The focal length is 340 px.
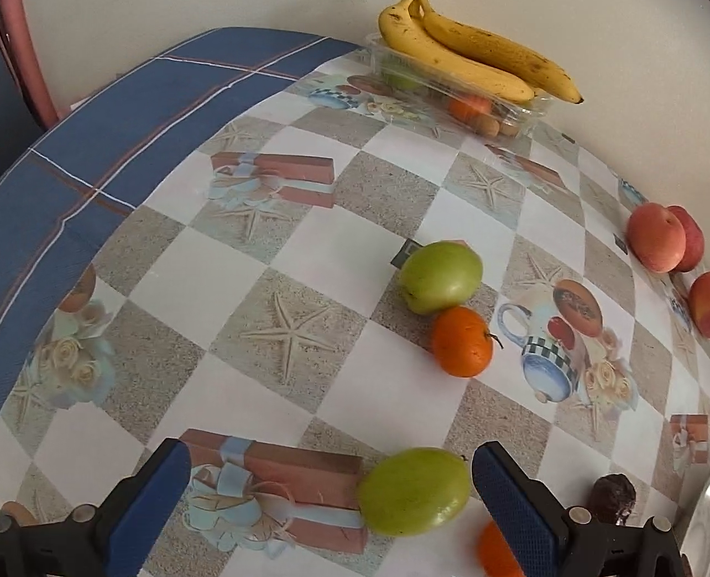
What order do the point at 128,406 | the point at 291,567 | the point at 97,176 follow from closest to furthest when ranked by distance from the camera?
the point at 291,567
the point at 128,406
the point at 97,176

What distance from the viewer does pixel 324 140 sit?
0.250 m

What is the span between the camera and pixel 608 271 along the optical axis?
233mm

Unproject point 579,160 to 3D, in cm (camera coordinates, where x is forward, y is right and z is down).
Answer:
(32.6, 27.0, -16.6)

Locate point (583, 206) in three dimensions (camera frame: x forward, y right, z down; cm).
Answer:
(27.4, 22.4, -8.9)

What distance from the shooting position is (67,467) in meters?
0.115

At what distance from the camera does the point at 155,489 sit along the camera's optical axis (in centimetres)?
6.7

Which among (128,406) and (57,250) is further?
(57,250)

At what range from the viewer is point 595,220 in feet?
0.879

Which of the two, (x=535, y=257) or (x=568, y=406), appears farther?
(x=535, y=257)

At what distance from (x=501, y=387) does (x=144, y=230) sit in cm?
24.4

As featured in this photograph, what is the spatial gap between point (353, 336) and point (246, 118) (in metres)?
0.214

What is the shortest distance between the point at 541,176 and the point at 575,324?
157 millimetres

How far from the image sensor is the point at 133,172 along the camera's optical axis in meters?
0.220

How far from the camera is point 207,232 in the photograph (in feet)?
0.646

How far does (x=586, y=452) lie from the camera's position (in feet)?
0.532

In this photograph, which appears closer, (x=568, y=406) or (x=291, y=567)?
(x=291, y=567)

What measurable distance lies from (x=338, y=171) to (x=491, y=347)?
0.510ft

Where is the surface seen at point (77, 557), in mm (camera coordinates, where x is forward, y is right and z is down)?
(34, -56, 51)

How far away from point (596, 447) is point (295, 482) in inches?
7.61

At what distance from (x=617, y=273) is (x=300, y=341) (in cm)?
27.1

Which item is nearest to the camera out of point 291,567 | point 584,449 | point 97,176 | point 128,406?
point 291,567

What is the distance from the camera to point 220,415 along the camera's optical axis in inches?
5.77
